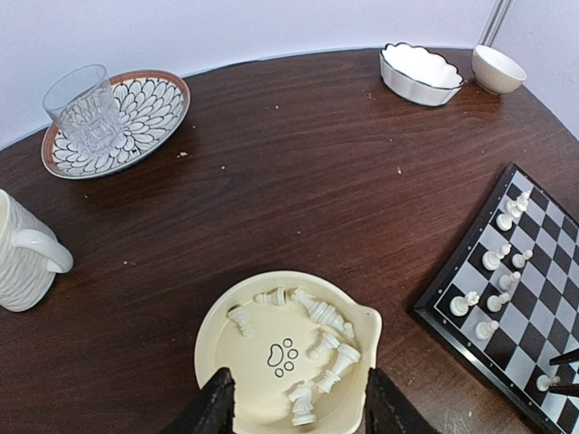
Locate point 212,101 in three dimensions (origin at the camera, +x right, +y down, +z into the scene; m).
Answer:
(-0.118, -0.171, 0.385)

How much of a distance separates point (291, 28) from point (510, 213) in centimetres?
44.0

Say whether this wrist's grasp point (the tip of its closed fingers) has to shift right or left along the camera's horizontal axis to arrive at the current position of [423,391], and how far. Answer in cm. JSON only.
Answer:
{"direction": "right", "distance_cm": 10.5}

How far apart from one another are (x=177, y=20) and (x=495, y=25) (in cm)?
75.2

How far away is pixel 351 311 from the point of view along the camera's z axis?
215 mm

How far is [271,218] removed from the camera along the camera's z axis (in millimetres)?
294

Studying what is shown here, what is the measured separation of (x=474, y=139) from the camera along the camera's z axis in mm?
388

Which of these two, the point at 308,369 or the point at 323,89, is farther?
the point at 323,89

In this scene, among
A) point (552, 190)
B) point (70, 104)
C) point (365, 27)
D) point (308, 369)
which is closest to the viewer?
point (308, 369)

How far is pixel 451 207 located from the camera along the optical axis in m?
0.318

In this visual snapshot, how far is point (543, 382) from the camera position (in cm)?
20.0

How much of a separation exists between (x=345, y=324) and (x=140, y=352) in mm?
171

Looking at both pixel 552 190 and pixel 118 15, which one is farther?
pixel 552 190

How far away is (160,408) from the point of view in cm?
19.6

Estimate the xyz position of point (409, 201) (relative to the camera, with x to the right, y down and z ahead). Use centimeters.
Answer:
(12.2, -2.7, 31.8)

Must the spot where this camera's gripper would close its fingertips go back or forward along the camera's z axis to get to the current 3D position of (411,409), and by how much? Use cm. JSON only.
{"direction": "back", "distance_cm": 2.7}

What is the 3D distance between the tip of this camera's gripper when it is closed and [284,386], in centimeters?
13.3

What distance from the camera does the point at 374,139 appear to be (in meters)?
0.363

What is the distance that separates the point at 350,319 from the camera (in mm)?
221

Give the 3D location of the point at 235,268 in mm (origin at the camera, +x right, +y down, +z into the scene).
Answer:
(-55, 38, 265)

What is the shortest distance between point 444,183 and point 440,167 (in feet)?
0.082

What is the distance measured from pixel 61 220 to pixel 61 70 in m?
0.249

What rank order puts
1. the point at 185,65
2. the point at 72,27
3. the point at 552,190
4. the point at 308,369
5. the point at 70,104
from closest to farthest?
the point at 308,369, the point at 70,104, the point at 72,27, the point at 552,190, the point at 185,65

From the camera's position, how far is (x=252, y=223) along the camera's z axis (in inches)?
11.41

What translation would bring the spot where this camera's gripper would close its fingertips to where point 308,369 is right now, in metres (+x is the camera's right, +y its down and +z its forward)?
(0.007, 0.056, 0.122)

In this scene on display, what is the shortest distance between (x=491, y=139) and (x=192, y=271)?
1.484ft
